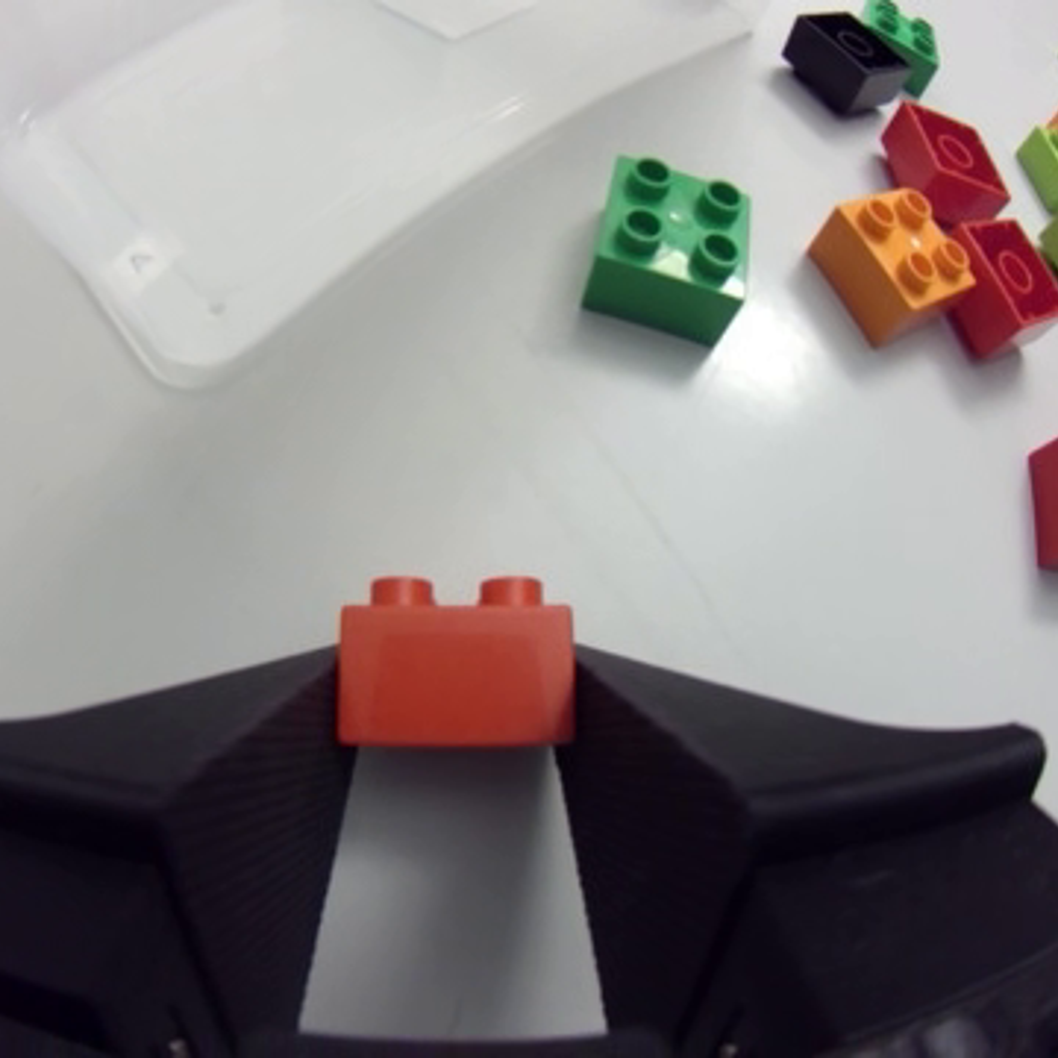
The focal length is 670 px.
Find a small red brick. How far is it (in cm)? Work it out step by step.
Pixel: (456, 662)
Endpoints: (339, 661), (574, 661)
Size in pixels = 574 − 339 = 235 px
Real size ≈ 3.1 cm
Distance from the camera = focal length × real size ÷ size in pixels = 670 × 3.1 ÷ 235 = 8.8 cm
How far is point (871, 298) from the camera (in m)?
0.13
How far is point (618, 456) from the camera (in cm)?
12.8
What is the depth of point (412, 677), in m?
0.08
